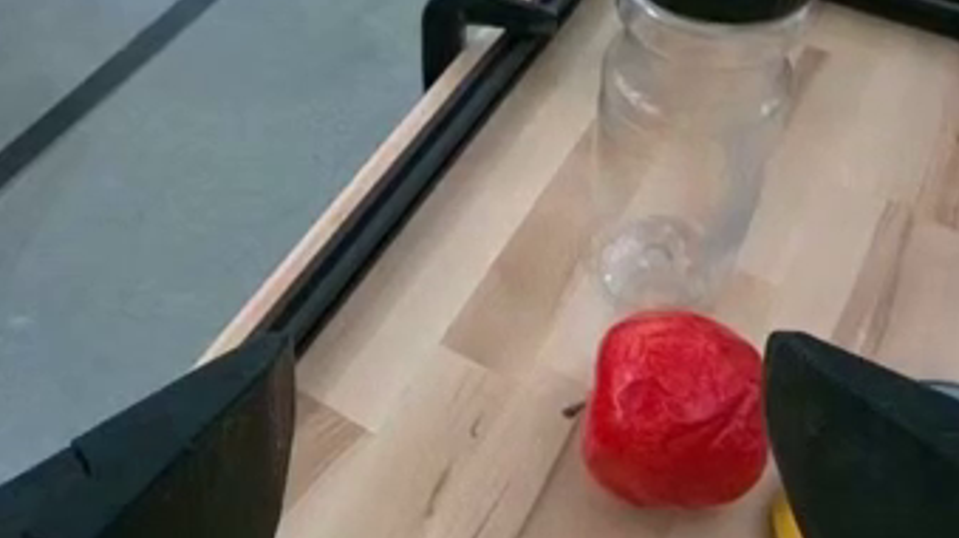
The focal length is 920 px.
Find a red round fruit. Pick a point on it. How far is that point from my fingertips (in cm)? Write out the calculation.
Where the fingertips would meet: pixel (537, 368), depth ~ 11.0 cm
Red round fruit: pixel (674, 426), depth ~ 33.7 cm
Forward = object depth - fingertip depth = 33.7 - 11.0 = 22.7 cm
Right of the fingertips ~ 7.2 cm
Down from the fingertips ~ 6.1 cm
Distance = sqrt(forward**2 + right**2 + down**2) = sqrt(22.7**2 + 7.2**2 + 6.1**2) = 24.6 cm
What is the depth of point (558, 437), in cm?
41.1
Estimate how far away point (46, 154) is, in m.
1.736
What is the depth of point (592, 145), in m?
0.521
